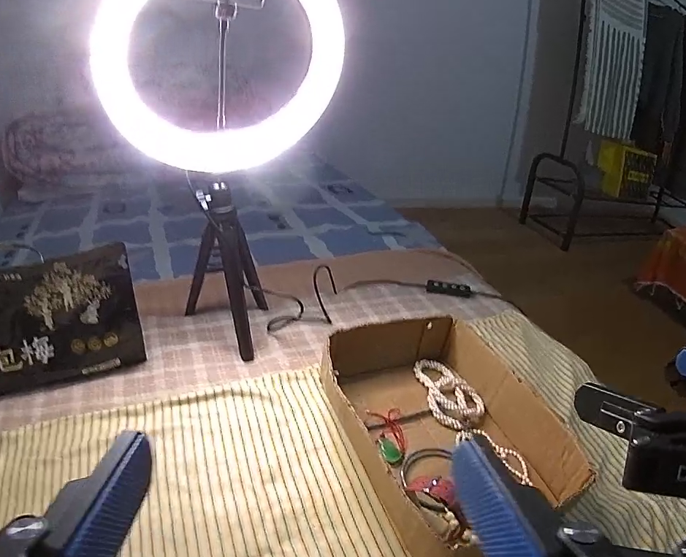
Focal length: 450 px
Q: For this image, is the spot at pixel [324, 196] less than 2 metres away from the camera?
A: Yes.
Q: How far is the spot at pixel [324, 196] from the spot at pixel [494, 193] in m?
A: ~1.47 metres.
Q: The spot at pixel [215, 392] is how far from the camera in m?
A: ~0.44 metres.
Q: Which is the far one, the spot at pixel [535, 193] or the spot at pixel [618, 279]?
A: The spot at pixel [535, 193].
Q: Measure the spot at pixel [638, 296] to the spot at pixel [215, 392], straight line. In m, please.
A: ~1.75 metres.
